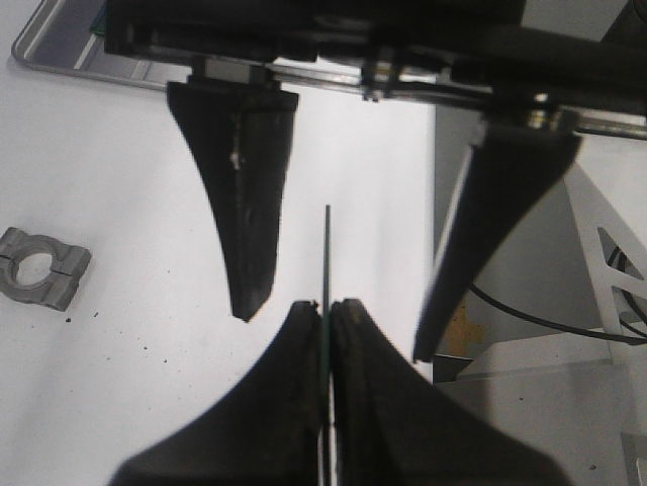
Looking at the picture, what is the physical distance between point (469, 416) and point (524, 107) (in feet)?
0.229

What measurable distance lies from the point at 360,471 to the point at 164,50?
4.19 inches

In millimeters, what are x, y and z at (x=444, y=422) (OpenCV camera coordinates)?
(16, 28, 68)

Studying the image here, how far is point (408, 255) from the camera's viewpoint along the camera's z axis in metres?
0.330

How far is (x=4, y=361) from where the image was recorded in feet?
0.903

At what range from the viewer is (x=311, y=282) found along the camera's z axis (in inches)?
12.39

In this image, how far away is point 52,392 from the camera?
27.0 centimetres

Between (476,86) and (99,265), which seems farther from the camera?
(99,265)

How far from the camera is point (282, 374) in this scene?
0.283 feet

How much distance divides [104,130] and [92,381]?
0.179 meters

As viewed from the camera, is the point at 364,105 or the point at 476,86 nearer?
the point at 476,86

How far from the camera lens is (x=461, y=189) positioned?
127 mm

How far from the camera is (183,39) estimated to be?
125 millimetres

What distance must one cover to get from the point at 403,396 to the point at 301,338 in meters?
0.032

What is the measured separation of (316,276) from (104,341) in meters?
0.129

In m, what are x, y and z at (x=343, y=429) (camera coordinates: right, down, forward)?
(0.003, 0.038, 0.091)

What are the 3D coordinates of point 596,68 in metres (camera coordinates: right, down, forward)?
(0.062, -0.035, 0.114)

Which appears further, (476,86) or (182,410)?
(182,410)

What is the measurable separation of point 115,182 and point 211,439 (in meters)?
0.310

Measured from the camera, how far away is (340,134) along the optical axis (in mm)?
378

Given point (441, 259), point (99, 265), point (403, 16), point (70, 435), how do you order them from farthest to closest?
point (99, 265) → point (70, 435) → point (441, 259) → point (403, 16)

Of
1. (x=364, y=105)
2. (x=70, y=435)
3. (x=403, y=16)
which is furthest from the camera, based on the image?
(x=364, y=105)

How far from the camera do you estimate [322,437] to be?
0.293 feet
